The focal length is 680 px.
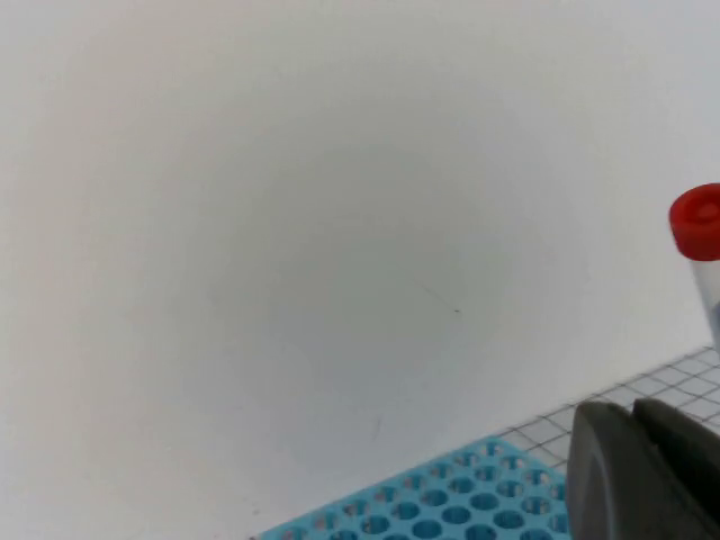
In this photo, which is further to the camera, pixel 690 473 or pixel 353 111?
pixel 353 111

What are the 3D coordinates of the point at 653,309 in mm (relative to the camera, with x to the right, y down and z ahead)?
(341, 37, 811)

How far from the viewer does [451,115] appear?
1.982ft

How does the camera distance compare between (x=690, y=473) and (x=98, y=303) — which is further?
(x=98, y=303)

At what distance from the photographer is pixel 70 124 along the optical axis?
46.4cm

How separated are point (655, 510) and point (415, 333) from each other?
56.9cm

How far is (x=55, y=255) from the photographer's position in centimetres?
47.8

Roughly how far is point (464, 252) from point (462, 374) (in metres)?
0.13

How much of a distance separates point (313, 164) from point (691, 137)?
461 millimetres

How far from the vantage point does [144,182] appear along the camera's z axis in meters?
0.49

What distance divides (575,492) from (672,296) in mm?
783

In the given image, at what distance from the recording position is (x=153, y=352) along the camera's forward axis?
0.53 meters

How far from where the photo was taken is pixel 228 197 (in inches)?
20.73

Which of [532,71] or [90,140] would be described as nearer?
[90,140]

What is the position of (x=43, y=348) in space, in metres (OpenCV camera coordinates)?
(-0.226, 0.049, 0.488)

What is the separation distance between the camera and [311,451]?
0.62 metres

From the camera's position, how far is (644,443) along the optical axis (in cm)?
9.5
